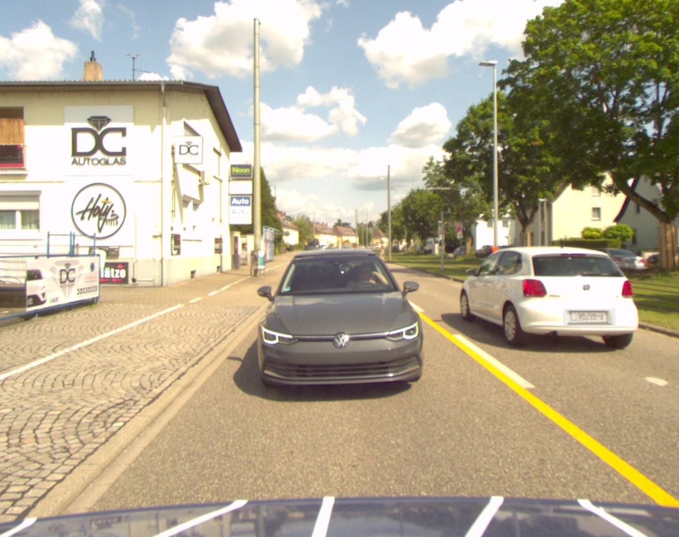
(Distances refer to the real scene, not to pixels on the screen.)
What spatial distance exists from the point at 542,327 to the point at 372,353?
2441 mm

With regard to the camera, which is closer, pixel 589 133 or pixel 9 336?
pixel 9 336

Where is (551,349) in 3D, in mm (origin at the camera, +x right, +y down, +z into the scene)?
(2446, 929, 5879)

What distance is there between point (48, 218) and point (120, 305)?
703 centimetres

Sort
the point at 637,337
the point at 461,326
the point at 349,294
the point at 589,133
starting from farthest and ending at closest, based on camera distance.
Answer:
the point at 589,133
the point at 461,326
the point at 349,294
the point at 637,337

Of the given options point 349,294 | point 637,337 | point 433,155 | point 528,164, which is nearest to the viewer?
point 637,337

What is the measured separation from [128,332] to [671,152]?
20.8m

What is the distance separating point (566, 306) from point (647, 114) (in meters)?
26.3

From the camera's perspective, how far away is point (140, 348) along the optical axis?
7.98 meters

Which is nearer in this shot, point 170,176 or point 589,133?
point 170,176

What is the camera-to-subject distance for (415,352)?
5141 mm

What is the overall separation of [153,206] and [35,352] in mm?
10946

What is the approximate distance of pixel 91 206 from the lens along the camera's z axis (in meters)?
17.5

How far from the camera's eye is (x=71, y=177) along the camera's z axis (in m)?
17.5

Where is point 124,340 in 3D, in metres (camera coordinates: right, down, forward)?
(-3.72, 1.22, 8.55)

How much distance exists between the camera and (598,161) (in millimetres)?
24169

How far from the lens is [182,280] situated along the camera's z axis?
1902 centimetres

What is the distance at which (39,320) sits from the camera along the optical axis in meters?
10.5

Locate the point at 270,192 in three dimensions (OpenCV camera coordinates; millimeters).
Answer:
(-10254, -11146, 72609)

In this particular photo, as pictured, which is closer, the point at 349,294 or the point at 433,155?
the point at 349,294

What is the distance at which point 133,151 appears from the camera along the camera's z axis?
690 inches

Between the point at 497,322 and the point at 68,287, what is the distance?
358 inches

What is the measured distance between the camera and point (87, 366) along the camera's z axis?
6.77 metres
